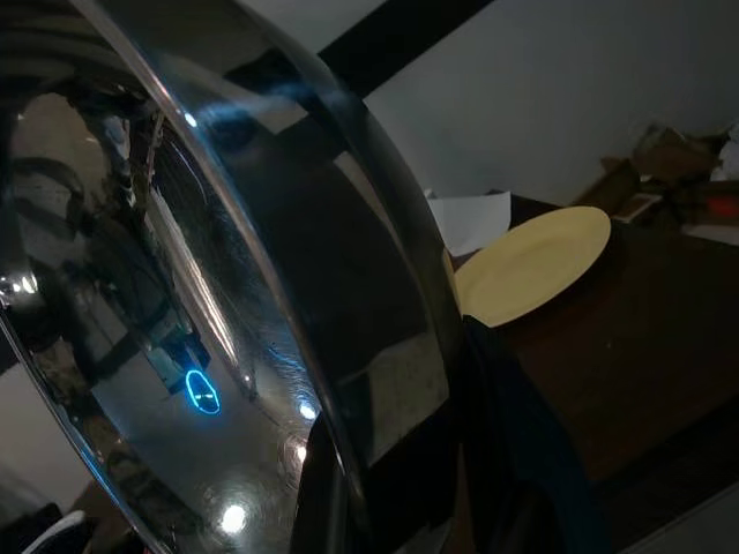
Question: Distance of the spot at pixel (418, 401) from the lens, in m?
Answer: 0.066 metres.

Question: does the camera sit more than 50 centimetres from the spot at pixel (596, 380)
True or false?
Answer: False.

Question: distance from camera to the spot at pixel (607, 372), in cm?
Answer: 31.9 centimetres.

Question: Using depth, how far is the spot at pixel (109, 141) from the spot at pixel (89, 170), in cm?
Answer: 1.7 centimetres.

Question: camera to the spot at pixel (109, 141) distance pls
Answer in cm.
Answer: 14.7 centimetres.

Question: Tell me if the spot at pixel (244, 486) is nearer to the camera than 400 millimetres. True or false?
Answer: True.

